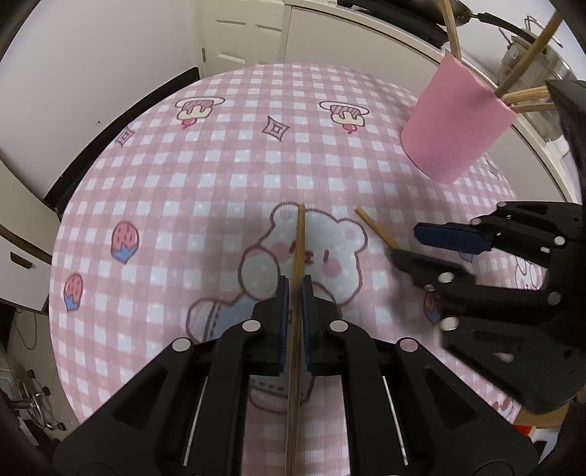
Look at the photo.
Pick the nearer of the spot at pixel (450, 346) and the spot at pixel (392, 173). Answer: spot at pixel (450, 346)
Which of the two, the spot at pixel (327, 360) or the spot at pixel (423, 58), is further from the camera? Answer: spot at pixel (423, 58)
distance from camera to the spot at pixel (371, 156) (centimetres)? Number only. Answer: 19
